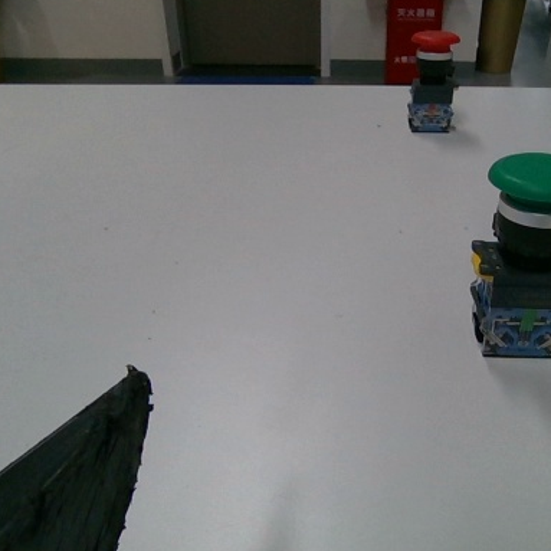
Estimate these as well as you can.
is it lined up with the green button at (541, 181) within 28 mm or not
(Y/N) N
